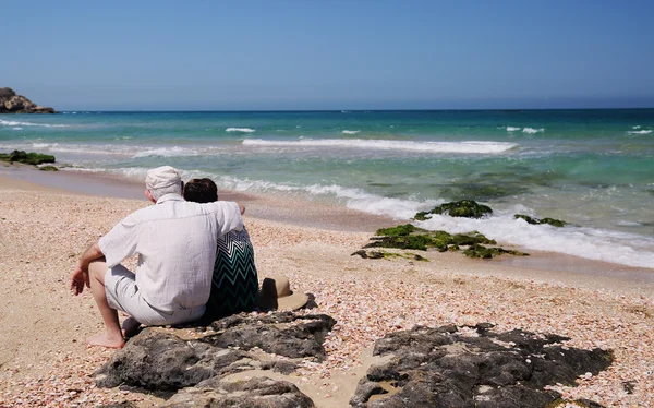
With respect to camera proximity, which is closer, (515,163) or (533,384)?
(533,384)

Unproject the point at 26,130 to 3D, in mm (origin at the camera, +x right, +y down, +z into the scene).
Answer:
(-27132, -6647, 54500)

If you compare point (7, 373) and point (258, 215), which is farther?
point (258, 215)

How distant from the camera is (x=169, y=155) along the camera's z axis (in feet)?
98.1

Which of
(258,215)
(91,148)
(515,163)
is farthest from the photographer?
(91,148)

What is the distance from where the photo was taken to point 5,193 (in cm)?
1433

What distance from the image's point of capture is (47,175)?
20969mm

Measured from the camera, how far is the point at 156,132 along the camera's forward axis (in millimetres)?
51969

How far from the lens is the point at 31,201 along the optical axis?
1310cm

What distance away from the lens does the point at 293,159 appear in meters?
26.6

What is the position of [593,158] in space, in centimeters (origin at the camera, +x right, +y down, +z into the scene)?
(1116, -189, 2527)

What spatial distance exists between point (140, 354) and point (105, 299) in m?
0.81

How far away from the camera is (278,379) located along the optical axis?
3.82 meters

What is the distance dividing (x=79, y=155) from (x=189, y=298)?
28423mm

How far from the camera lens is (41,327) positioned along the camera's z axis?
5.28 meters

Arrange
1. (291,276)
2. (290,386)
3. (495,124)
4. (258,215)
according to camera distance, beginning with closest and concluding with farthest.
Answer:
(290,386), (291,276), (258,215), (495,124)

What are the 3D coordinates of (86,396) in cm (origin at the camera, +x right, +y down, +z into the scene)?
(-158, 127, 397)

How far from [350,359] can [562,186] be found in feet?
49.8

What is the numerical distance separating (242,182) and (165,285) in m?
14.6

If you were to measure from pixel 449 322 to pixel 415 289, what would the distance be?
1.42 m

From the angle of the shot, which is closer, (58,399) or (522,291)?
(58,399)

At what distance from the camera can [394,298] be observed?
6.13 meters

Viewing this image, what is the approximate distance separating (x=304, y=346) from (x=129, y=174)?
18.8 m
